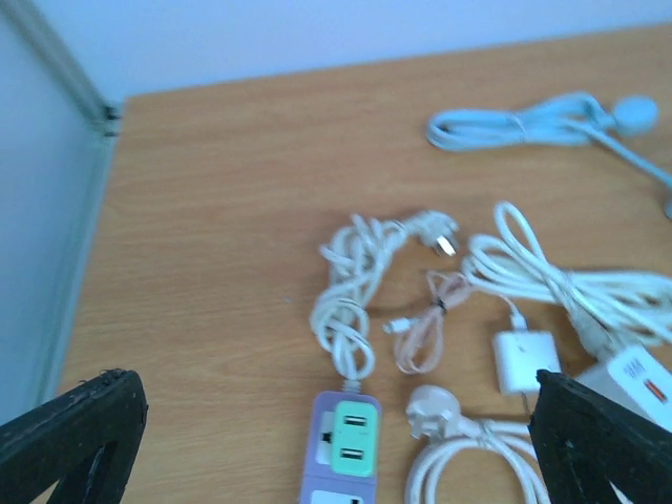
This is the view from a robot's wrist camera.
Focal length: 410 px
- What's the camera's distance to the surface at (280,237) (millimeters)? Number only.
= 400
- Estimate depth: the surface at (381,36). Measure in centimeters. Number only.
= 48.8
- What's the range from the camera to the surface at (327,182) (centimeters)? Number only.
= 42.7
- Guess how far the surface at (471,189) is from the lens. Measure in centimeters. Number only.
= 40.6
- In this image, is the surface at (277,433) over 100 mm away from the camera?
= yes
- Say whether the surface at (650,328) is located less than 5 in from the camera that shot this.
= no
